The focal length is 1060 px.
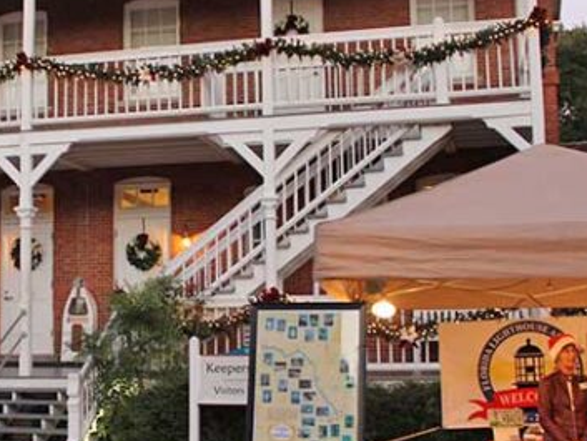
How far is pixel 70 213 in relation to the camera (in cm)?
1772

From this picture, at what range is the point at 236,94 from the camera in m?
15.4

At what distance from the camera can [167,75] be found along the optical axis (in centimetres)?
1467

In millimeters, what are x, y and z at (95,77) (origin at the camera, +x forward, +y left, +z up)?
(14927, 2829, 2051)

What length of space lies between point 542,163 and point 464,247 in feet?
4.66

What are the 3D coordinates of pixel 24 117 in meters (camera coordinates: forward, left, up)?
(15.09, 3.92, 1.51)

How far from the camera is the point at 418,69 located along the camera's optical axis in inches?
575

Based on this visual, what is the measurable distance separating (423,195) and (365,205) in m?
7.25

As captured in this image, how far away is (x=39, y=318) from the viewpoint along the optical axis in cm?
1756

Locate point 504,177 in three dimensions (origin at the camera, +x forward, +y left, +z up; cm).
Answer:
(802, -155, 32)

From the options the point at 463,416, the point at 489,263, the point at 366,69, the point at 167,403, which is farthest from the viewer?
the point at 366,69

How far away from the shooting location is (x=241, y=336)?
45.8 feet

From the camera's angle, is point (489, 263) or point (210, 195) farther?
point (210, 195)

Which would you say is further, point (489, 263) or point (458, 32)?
point (458, 32)

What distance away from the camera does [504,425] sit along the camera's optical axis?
28.9 ft

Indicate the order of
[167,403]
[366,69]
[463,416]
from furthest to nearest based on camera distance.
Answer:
[366,69], [167,403], [463,416]

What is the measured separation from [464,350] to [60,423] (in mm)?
6142

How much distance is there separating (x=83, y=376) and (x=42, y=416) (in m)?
0.87

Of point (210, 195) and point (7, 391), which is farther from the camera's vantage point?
point (210, 195)

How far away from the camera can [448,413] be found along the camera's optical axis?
9115mm

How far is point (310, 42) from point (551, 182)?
737 cm

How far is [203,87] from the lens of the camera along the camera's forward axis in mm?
14935

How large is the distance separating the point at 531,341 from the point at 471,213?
2.12m
